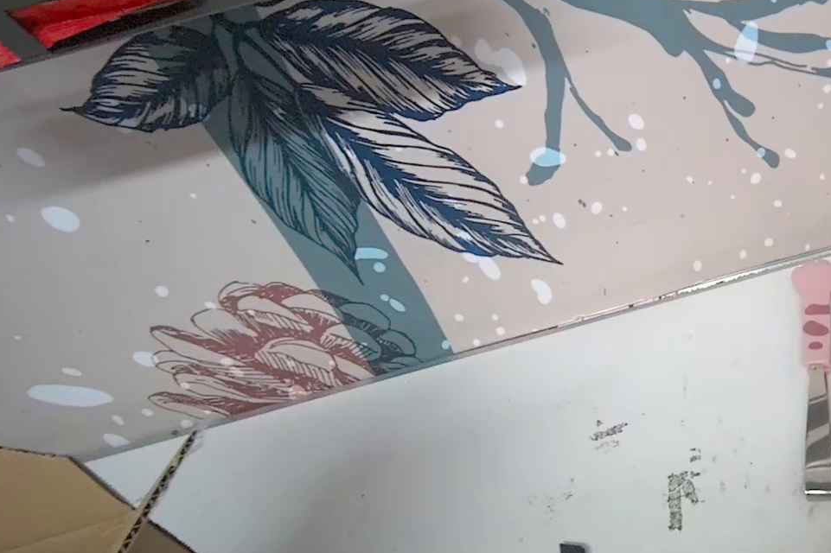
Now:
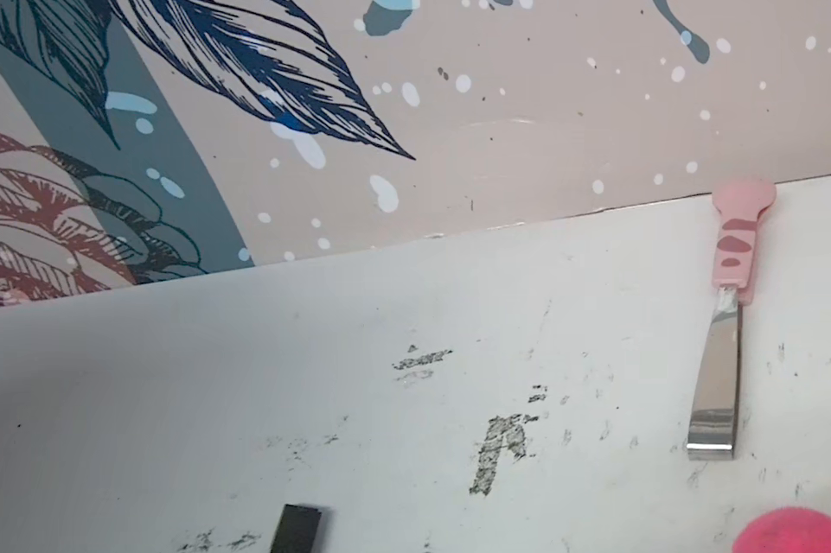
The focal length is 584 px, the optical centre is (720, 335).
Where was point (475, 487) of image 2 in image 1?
[671, 525]
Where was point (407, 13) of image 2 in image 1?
[557, 167]
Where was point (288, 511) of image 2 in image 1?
[563, 547]
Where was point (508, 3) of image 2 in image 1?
[628, 149]
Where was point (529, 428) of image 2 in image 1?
[696, 481]
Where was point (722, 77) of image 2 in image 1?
[790, 175]
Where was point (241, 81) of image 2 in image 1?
[443, 229]
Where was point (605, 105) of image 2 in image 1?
[701, 208]
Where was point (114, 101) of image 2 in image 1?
[360, 254]
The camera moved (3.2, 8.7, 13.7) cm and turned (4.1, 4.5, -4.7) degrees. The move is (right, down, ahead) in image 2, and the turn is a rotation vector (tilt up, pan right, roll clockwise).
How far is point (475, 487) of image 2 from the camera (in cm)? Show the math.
Match in image 1: (671, 525)
Lens distortion: small, but non-square pixels can throw off triangulation
Depth by eye ≈ 25.9 cm
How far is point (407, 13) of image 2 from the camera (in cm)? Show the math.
Match in image 1: (557, 167)
Lens distortion: small, but non-square pixels can throw off triangulation
Depth by eye ≈ 40.1 cm
